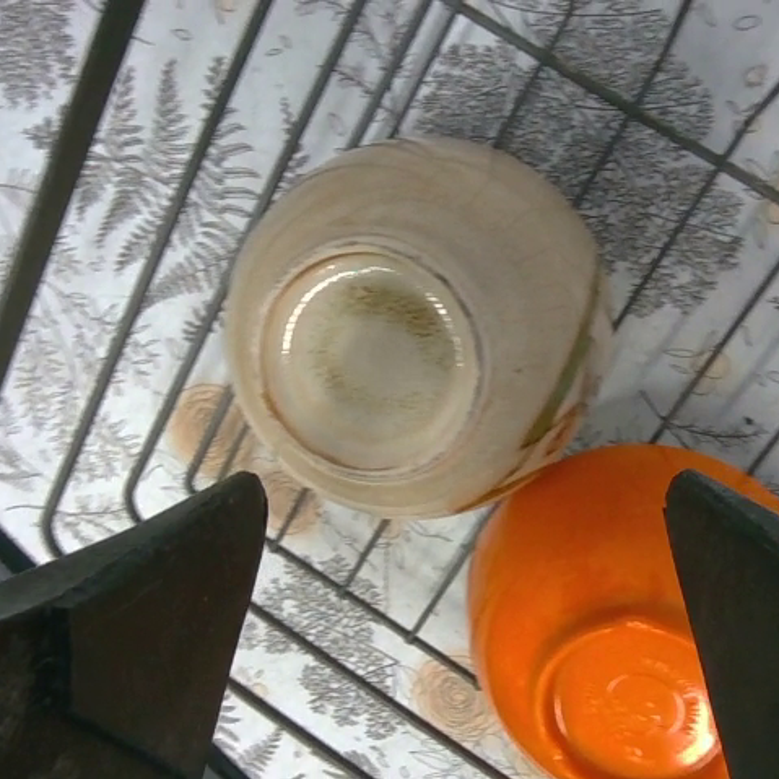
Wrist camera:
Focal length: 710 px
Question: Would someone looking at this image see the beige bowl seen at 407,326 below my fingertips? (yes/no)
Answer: no

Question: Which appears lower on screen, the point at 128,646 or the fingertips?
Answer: the point at 128,646

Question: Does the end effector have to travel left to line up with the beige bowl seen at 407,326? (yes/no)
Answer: yes

